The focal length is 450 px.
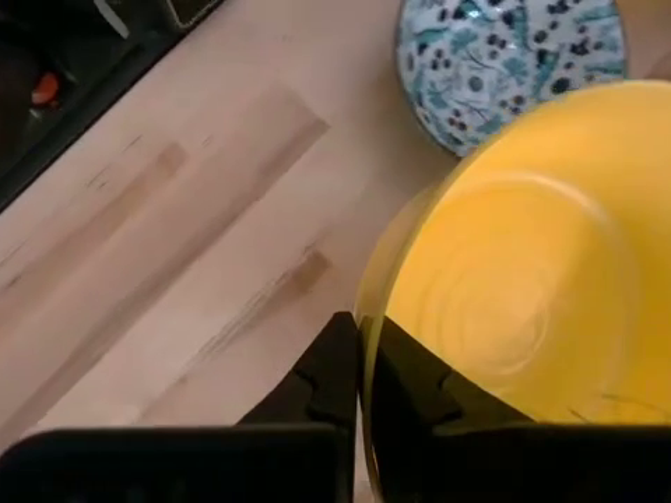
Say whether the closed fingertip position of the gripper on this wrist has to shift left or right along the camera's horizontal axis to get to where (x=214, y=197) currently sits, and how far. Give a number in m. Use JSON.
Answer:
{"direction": "left", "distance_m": 0.076}

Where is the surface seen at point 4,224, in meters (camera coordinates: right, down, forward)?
(-0.183, -0.015, 0.244)

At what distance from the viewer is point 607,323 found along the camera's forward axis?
148 mm

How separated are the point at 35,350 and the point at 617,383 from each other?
274 mm

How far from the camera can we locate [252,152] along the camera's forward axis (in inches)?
10.37

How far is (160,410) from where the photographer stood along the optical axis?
25.4cm

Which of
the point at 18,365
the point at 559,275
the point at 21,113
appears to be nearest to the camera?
the point at 559,275

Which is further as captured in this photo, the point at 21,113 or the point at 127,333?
the point at 21,113

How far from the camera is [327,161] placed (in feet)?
0.883

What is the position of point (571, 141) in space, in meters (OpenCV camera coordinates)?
(0.063, -0.029, 0.124)

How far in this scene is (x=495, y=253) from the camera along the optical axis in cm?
13.7

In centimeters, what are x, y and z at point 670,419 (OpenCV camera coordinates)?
(10.0, 5.0, 13.8)

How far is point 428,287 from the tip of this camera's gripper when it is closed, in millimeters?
31

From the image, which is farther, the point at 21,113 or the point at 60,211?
the point at 21,113

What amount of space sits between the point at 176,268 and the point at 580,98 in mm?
214

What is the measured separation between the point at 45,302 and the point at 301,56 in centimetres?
20.2

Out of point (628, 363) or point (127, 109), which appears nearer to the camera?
point (628, 363)

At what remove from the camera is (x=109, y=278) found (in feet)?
0.824

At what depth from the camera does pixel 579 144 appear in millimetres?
125

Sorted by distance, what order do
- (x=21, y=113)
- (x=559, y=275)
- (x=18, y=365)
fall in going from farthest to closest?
(x=21, y=113)
(x=18, y=365)
(x=559, y=275)

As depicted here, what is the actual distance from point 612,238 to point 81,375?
26.1 cm

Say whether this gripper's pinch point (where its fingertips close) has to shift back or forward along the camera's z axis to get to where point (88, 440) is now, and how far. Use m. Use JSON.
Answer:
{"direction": "back", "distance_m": 0.074}

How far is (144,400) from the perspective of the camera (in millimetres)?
253

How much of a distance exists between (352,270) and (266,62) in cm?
13.2

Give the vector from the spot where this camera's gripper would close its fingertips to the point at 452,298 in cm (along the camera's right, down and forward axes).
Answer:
(2.7, -0.5, 2.6)

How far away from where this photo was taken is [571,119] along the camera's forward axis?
0.115 meters
